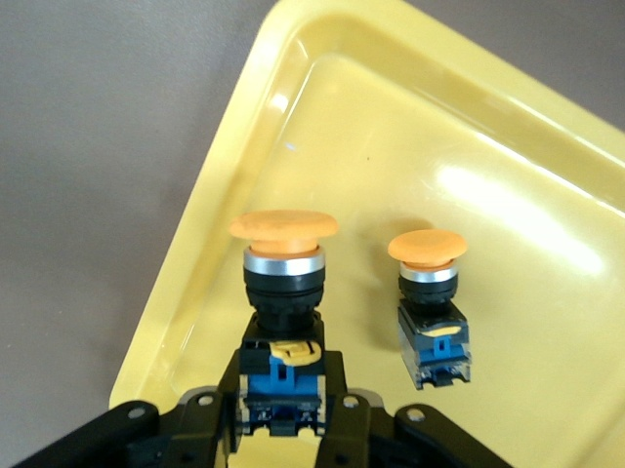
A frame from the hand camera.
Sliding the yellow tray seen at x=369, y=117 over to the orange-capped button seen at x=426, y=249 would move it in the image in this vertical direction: down.
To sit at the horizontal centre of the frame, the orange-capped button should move left.
